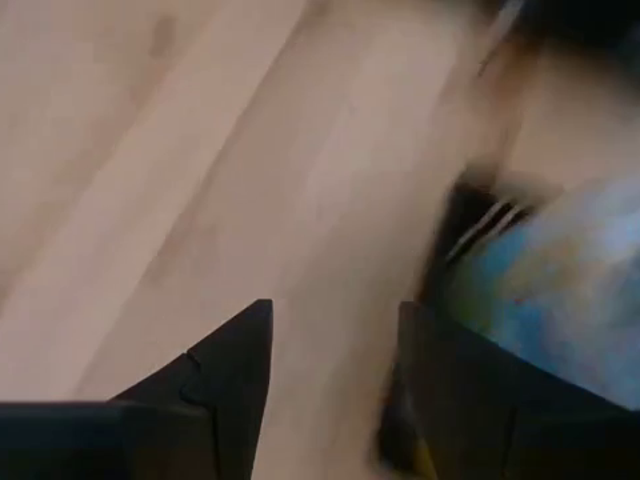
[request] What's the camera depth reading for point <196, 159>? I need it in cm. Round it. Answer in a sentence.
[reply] The depth is 22cm.
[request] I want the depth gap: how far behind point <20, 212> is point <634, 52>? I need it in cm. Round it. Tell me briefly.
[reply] Roughly 8cm farther from the camera.
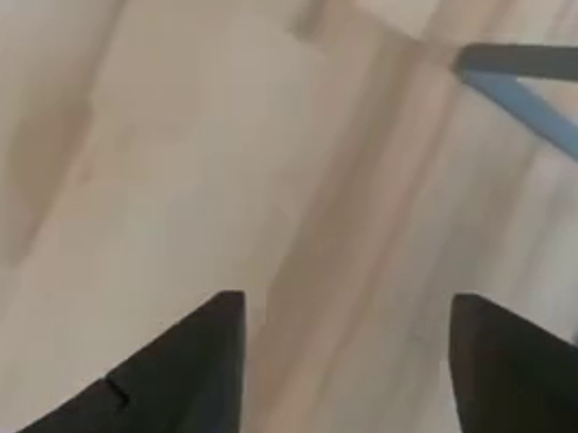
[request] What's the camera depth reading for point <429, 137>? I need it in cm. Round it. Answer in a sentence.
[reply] The depth is 36cm.
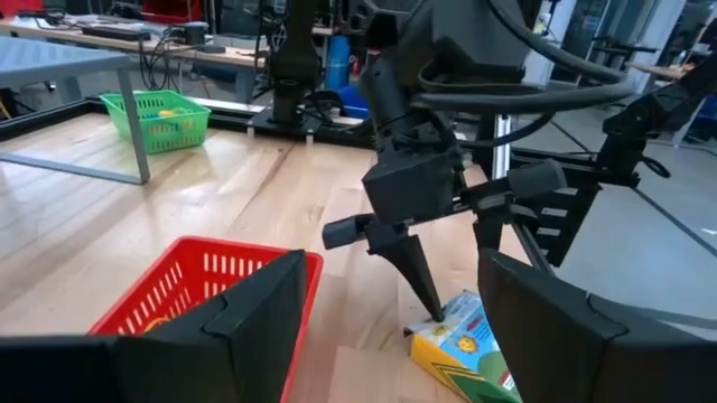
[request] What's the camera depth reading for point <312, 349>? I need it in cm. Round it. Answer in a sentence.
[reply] The depth is 27cm.
